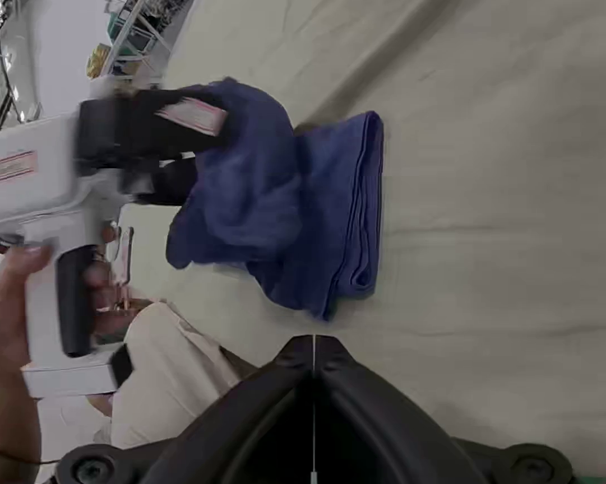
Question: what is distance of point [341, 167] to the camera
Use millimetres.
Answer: 269mm

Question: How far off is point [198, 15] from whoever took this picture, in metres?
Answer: 0.954m

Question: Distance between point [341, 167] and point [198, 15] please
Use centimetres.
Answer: 112.2cm

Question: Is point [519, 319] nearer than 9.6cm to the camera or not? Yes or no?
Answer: no

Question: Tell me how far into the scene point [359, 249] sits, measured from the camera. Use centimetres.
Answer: 25.0cm

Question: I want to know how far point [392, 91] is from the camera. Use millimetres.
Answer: 253mm

